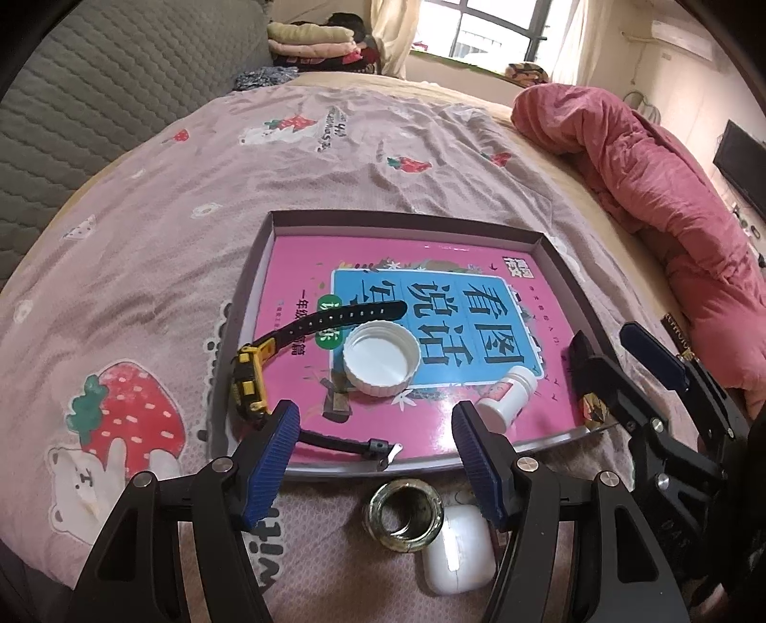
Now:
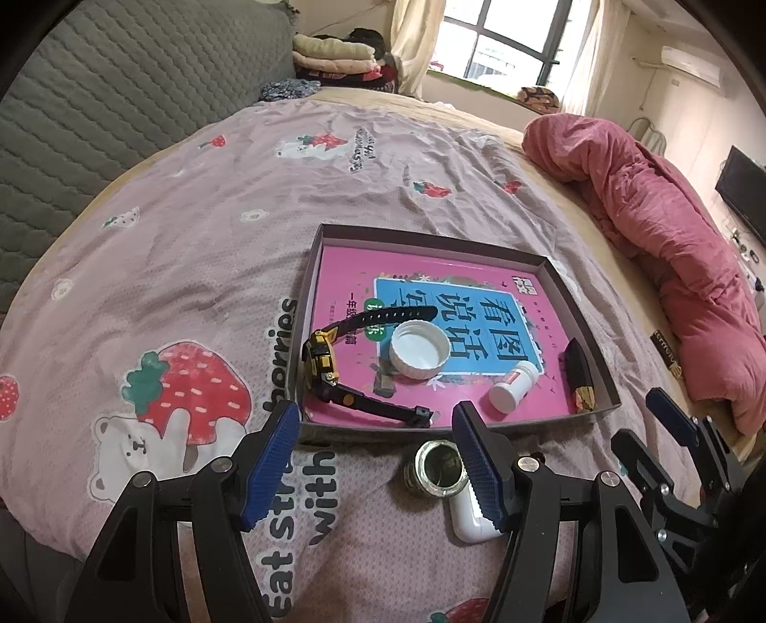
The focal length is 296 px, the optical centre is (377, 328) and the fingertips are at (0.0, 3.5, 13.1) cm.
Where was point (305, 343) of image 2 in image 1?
[232, 362]
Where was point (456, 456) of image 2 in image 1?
[428, 496]
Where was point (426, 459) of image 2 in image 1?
[383, 506]
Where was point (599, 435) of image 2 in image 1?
[609, 446]
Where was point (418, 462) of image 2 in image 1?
[372, 510]
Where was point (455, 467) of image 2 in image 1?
[427, 510]
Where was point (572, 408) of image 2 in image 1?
[579, 418]
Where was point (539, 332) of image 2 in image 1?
[538, 324]
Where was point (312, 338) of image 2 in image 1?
[237, 356]
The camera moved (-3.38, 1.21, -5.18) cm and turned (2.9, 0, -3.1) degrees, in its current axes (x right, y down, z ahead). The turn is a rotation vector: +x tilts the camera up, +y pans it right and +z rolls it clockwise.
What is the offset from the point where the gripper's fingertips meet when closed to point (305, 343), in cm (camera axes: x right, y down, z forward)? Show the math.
Match in image 1: (232, 362)
Lens distortion: too large to triangulate
Depth by eye ~ 20.4 cm
Right of the camera ~ -5.1 cm
Down from the camera ~ 1.1 cm
Offset = (right, down, depth) - fingertips = (-5.1, 1.1, 20.4) - (0.0, 3.5, 13.1) = (-5.1, -2.4, 7.3) cm
Would closing now pinch that exact spot? no
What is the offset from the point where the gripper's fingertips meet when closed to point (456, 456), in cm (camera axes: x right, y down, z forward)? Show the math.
Match in image 1: (428, 496)
Lens distortion: too large to triangulate
Depth by eye ~ 18.8 cm
Right of the camera ~ 5.5 cm
Down from the camera ~ 9.0 cm
Offset = (right, down, depth) - fingertips = (5.5, 9.0, 18.8) - (0.0, 3.5, 13.1) = (5.5, 5.5, 5.7) cm
Would closing now pinch that exact spot? no
